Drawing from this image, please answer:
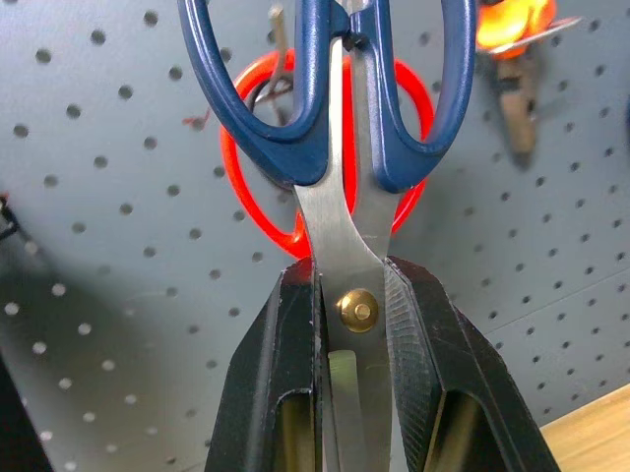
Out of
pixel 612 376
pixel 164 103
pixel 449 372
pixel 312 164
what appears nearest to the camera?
pixel 449 372

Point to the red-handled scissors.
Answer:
[250,188]

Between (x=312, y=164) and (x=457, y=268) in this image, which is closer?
(x=312, y=164)

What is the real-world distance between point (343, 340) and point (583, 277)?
280mm

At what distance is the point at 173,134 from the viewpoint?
213mm

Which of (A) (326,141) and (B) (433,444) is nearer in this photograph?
(B) (433,444)

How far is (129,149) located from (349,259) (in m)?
0.171

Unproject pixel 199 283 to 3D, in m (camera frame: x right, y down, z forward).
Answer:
(-0.071, 0.028, 0.240)

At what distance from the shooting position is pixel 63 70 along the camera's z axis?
0.643 feet

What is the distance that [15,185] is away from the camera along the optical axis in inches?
8.12

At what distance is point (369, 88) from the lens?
9.5 centimetres

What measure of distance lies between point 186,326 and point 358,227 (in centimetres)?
18.8

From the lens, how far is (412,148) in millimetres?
95

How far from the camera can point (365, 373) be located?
3.72 inches

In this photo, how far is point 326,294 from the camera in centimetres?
9.2

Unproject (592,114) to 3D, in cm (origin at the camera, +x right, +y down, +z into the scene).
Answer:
(18.2, -8.2, 25.1)

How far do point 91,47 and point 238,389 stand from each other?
20.8cm

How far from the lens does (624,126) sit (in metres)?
0.258
